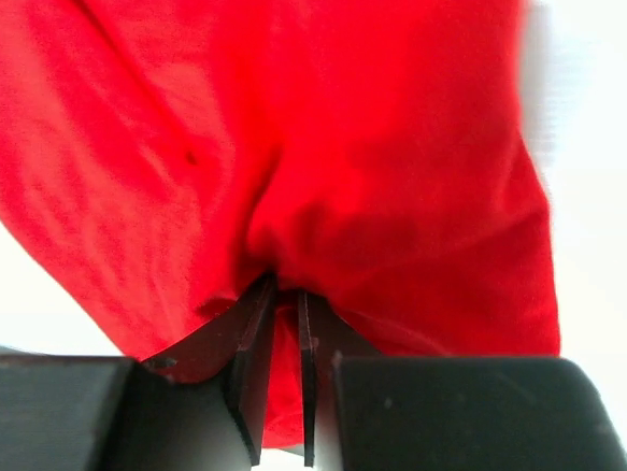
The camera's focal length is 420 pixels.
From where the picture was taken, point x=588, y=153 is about 0.097 m away.
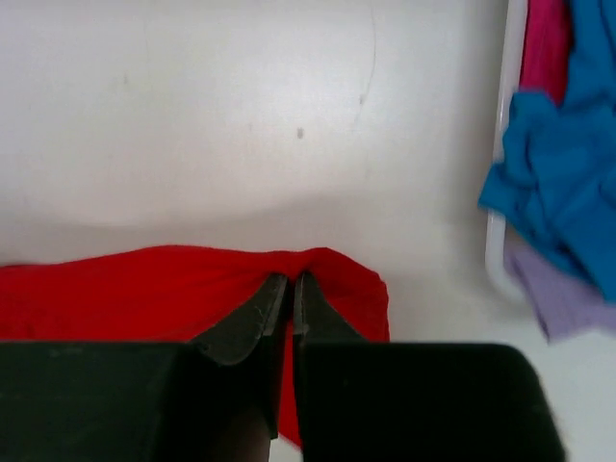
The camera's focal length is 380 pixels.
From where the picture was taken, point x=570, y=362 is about 0.414 m away.
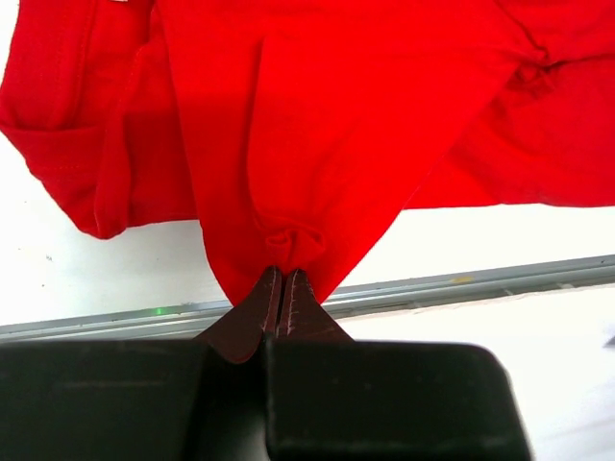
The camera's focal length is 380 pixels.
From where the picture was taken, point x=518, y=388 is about 0.419 m away.
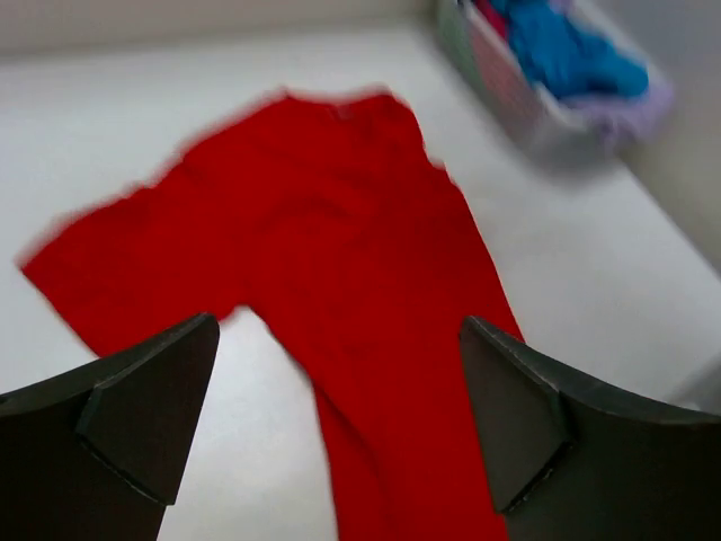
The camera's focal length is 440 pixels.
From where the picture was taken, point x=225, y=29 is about 0.605 m away.
